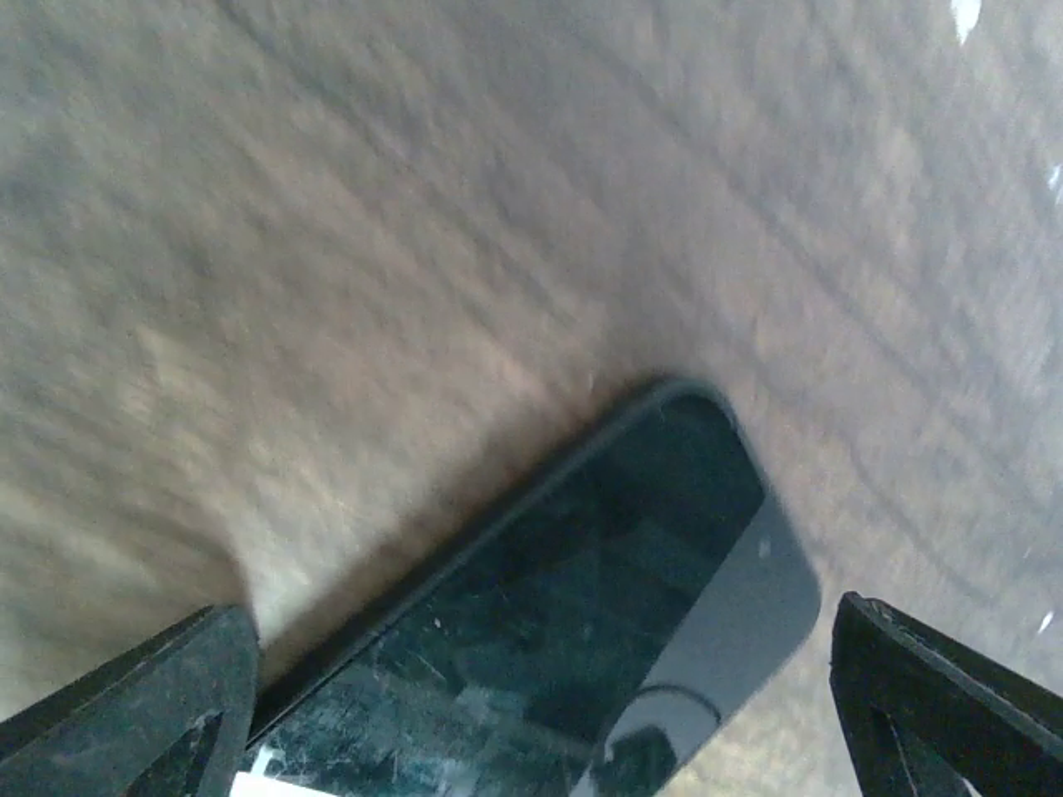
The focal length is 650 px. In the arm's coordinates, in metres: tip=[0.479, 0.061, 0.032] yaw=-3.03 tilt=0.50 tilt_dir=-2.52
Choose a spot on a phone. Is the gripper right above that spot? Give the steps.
Phone: at (577, 643)
Where the gripper would land: (502, 596)
Error right in the image ≈ 0.015 m
Error up in the image ≈ -0.013 m
Image right, in the arm's axes = (cos(yaw), sin(yaw)) = (cos(-3.03), sin(-3.03)) = (-0.994, -0.111)
Image up, in the arm's axes = (-sin(yaw), cos(yaw)) = (0.111, -0.994)
Move = error right × image right + error up × image up = 0.015 × (-0.994, -0.111) + (-0.013) × (0.111, -0.994) = (-0.016, 0.011) m
Target = tip + move = (0.479, 0.061) + (-0.016, 0.011) = (0.463, 0.072) m
Length of the move = √((-0.016)² + 0.011²) = 0.019 m
Lined up (within 0.02 m)? 0.019 < 0.02, so yes
